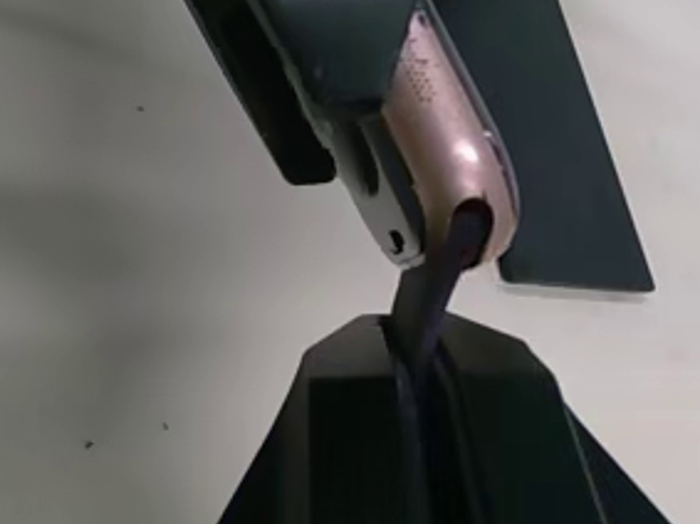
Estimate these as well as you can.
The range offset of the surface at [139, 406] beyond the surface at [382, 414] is 65 mm.
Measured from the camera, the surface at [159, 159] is 159 mm away.
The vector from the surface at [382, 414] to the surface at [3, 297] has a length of 76 mm.
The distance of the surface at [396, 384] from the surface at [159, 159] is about 92 mm.
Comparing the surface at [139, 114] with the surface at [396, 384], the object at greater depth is the surface at [139, 114].
